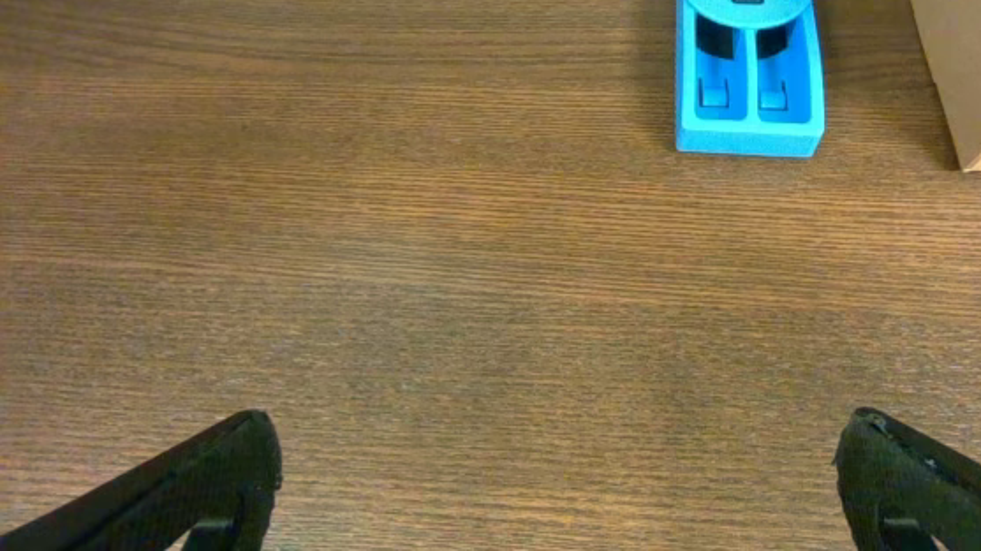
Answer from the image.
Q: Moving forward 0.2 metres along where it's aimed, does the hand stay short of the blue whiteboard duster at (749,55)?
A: nope
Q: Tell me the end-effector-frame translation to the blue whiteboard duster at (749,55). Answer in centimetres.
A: right: 7.2 centimetres, then up: 3.8 centimetres, then forward: 15.9 centimetres
